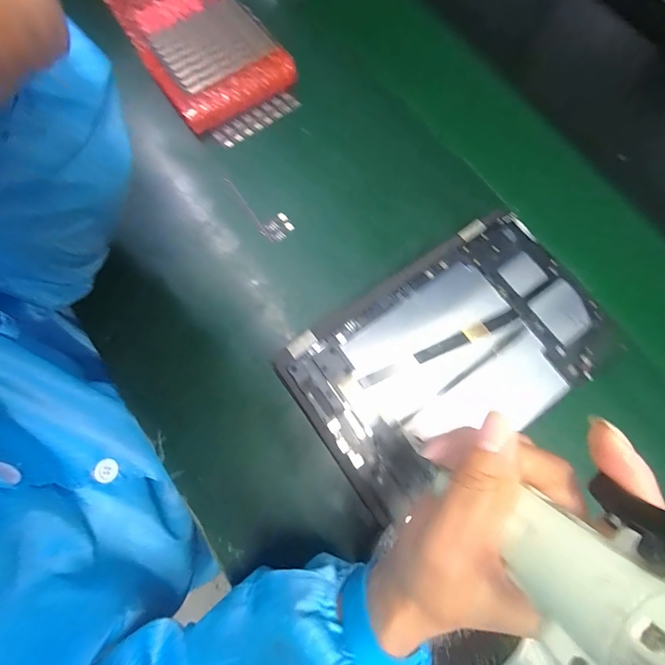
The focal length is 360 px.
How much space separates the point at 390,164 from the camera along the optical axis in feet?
1.225

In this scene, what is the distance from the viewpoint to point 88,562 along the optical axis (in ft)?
0.921

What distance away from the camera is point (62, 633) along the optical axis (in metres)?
0.219

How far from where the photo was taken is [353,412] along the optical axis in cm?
27.3

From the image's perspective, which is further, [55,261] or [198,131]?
[198,131]

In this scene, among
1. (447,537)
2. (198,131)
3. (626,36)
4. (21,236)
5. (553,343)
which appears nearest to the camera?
(447,537)

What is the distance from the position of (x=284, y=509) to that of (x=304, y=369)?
0.112 meters

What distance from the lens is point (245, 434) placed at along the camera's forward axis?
0.296 m

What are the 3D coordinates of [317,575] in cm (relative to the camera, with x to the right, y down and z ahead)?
(-0.8, 13.3, 19.6)

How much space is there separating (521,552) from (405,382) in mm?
164

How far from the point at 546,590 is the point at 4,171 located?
256 millimetres

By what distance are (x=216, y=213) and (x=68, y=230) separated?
14.8 cm

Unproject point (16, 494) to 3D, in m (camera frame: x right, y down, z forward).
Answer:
(-0.189, 0.098, 0.217)

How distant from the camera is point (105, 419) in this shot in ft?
0.959

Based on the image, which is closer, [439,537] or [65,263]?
[439,537]

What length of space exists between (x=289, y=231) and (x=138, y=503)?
28.9 cm

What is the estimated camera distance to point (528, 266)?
0.998 ft

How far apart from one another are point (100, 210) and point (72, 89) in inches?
3.25

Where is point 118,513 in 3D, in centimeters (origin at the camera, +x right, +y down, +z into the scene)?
(-18.7, 15.9, 31.6)

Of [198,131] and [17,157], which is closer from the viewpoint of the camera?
[17,157]

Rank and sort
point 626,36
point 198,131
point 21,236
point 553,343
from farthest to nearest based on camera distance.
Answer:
point 626,36, point 198,131, point 553,343, point 21,236

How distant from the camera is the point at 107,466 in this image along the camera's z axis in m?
0.316

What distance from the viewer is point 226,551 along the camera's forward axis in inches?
10.83
